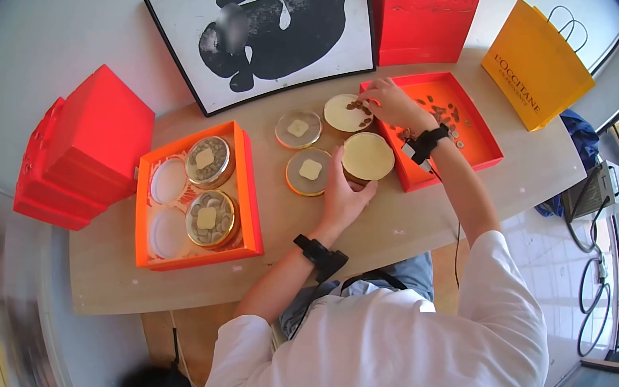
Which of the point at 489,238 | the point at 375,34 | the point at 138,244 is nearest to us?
the point at 489,238

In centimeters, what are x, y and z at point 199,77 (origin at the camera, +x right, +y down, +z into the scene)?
(-27.2, -29.5, 51.7)

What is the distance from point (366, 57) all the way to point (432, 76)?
187 mm

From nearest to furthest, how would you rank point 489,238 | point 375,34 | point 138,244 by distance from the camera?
point 489,238
point 138,244
point 375,34

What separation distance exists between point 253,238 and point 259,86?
1.279 ft

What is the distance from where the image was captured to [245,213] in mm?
450

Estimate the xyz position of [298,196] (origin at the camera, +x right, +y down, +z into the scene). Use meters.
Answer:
(-0.024, 0.007, 0.548)

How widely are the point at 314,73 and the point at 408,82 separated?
0.250m

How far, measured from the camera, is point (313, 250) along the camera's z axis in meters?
0.425

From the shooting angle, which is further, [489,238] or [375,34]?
[375,34]

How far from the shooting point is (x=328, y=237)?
0.438 metres

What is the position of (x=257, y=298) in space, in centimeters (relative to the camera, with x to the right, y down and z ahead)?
(-9.3, 18.6, 39.9)

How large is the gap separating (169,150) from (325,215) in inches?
15.46

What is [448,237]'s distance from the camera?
463 millimetres

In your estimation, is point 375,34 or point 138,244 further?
point 375,34

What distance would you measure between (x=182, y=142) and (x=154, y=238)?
0.231 meters

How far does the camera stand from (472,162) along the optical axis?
0.505m

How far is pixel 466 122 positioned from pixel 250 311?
0.678 metres

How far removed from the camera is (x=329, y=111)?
1.783ft

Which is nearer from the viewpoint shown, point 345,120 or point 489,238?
point 489,238

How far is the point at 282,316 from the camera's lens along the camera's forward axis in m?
0.643

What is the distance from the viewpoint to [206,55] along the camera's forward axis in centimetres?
47.5

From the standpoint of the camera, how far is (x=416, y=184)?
464mm
